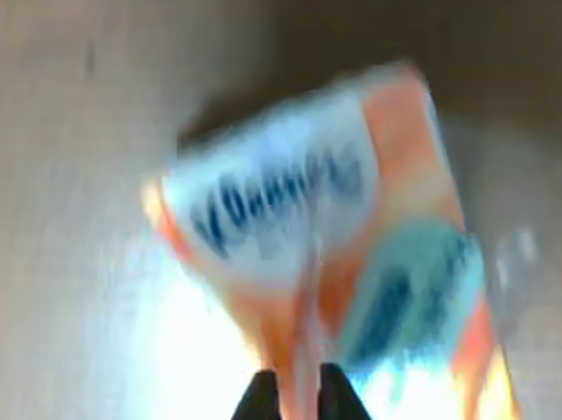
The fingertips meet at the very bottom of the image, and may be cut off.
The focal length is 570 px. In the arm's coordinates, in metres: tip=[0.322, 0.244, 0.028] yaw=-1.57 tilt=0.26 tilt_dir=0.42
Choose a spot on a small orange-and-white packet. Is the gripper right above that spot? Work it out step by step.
Small orange-and-white packet: pixel (324, 247)
Where the gripper would land: (301, 329)
Gap right in the picture: about 0.006 m
Gap up in the picture: about 0.026 m
Picture right, in the arm's axes = (cos(yaw), sin(yaw)) = (cos(-1.57), sin(-1.57)) = (0.001, -1.000)
Picture up, in the arm's axes = (-sin(yaw), cos(yaw)) = (1.000, 0.001)
Move = gap right * picture right + gap up * picture up = 0.006 * (0.001, -1.000) + 0.026 * (1.000, 0.001) = (0.026, -0.006) m
Goal = tip + move = (0.322, 0.244) + (0.026, -0.006) = (0.348, 0.238) m
Length of the move = sqrt(0.026^2 + (-0.006)^2) = 0.027 m
Lined up (within 0.02 m)? 0.027 >= 0.02, so no
